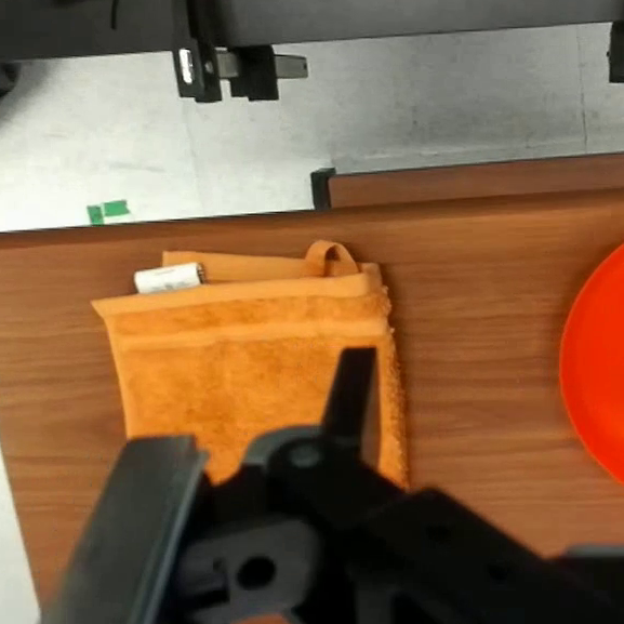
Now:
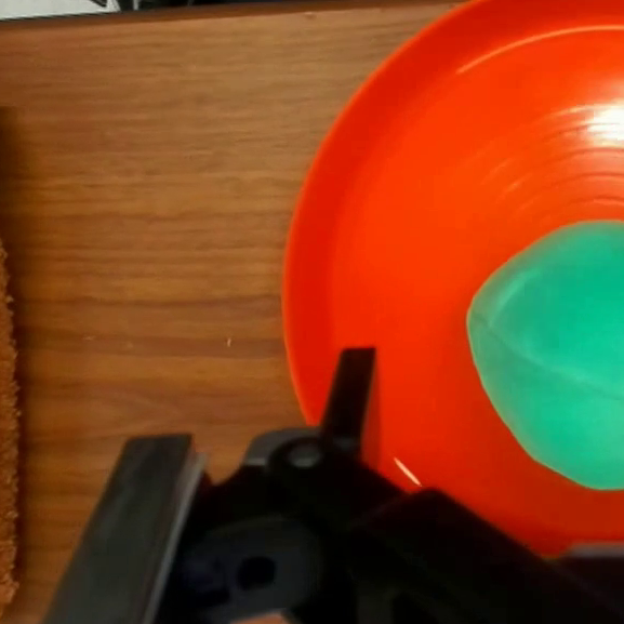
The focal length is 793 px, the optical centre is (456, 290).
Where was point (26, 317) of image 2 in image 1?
[405, 370]
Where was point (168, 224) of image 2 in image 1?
[481, 322]
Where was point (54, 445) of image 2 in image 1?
[422, 433]
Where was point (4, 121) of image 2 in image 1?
[386, 270]
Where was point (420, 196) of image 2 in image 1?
[622, 307]
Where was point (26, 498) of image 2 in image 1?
[411, 460]
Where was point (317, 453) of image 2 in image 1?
on the gripper
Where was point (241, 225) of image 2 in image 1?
[522, 322]
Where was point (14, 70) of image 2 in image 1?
[390, 243]
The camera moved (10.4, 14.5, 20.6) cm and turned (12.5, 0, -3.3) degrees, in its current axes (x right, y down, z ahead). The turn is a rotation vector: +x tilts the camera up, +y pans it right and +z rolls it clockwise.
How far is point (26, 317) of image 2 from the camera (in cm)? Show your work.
Same point in image 1: (405, 370)
Lens distortion: small
Corrected for the turn = (405, 370) rotated by (-12.5, 0, 3.3) degrees = (393, 548)
Shift in x = 393 - 26 = 367 px
Pixels from centre = 393 - 456 = -63 px
Depth = (focal length × move right - pixels from centre × move ahead) / shift = (793 × 10.4 - (-63) × 20.6) / 367 = (8247.2 - (-1297.8)) / 367 = 9545 / 367 = 26.0 cm
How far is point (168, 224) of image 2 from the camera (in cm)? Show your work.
Same point in image 1: (481, 322)
Lens distortion: small
Corrected for the turn = (481, 322) rotated by (-12.5, 0, 3.3) degrees = (475, 501)
Shift in x = 475 - 168 = 307 px
Pixels from centre = 475 - 456 = 19 px
Depth = (focal length × move right - pixels from centre × move ahead) / shift = (793 × 10.4 - 19 × 20.6) / 307 = (8247.2 - 391.4) / 307 = 7855.8 / 307 = 25.6 cm
